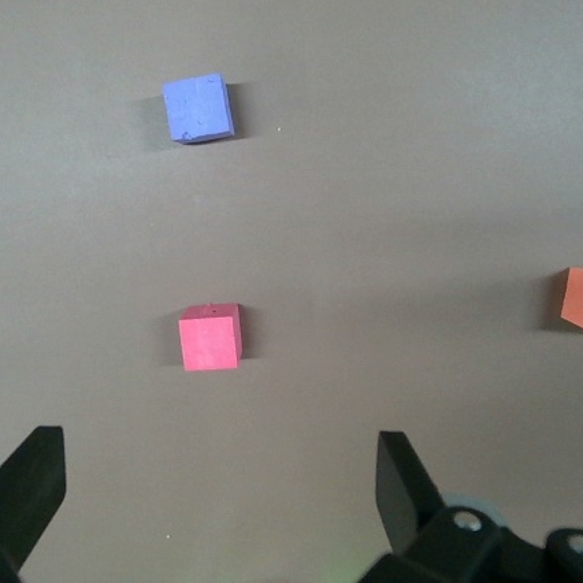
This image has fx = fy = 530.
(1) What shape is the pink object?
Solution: A cube
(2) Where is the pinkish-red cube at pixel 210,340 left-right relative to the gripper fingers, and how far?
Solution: left 3.9 cm
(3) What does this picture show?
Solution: A few colored blocks spread out on a plain gray surface, with black gripper fingers at the bottom edge.
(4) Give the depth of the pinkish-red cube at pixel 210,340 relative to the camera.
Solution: 57.3 cm
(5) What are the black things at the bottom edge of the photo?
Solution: Gripper fingers
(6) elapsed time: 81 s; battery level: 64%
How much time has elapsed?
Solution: 81 s
